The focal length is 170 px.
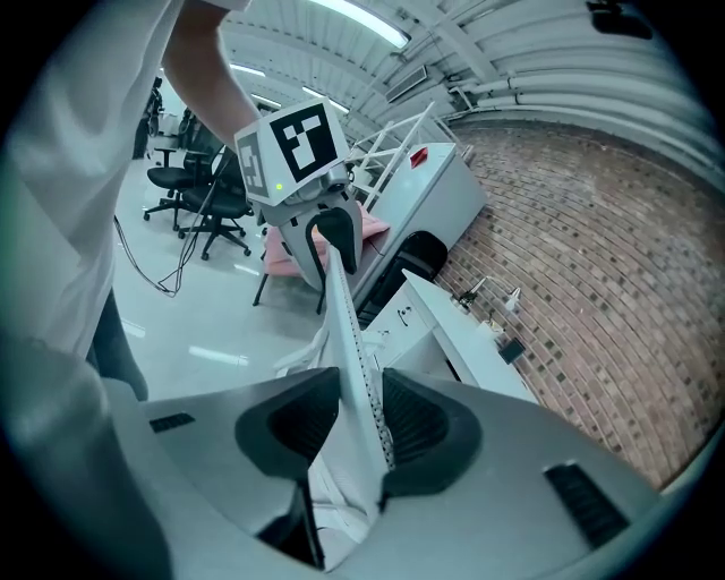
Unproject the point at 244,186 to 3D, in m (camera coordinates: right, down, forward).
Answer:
(-1.077, -0.899, 1.238)

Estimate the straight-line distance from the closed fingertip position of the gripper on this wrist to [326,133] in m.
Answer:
0.18

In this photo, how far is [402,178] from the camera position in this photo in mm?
1139

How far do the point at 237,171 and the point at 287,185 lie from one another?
1.74 metres

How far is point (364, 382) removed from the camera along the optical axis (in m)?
0.09

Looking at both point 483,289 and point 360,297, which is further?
point 360,297

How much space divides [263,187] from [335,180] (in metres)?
0.07

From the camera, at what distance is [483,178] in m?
1.20

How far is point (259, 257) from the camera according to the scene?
4.826ft

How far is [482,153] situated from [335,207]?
2014 mm

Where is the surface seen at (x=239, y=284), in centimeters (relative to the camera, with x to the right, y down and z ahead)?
(-92.4, -0.5, 112.1)

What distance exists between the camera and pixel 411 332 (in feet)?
2.57

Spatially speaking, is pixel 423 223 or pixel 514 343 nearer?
pixel 514 343

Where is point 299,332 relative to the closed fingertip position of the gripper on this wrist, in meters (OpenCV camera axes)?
(-0.438, 0.276, 1.030)

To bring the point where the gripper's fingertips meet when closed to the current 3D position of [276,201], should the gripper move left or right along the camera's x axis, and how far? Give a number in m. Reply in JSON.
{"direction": "left", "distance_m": 0.061}

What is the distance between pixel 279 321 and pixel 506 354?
1.38 meters

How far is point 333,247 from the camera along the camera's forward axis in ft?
0.78

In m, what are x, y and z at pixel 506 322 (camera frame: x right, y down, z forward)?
(0.868, 0.222, 0.846)

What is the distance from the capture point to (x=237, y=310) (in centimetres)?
96.3

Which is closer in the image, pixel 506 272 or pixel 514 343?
pixel 514 343

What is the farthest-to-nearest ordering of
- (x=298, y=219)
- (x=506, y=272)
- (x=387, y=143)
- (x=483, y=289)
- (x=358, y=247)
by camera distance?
(x=387, y=143)
(x=483, y=289)
(x=506, y=272)
(x=358, y=247)
(x=298, y=219)

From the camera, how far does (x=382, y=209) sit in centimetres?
127.1

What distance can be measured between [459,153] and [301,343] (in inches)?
87.73

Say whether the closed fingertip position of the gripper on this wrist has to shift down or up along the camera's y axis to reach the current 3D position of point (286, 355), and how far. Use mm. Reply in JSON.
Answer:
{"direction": "down", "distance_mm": 371}

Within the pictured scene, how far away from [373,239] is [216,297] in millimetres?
1157

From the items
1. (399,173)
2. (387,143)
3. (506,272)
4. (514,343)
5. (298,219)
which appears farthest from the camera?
(387,143)

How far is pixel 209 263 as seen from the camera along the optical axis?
3.495 feet
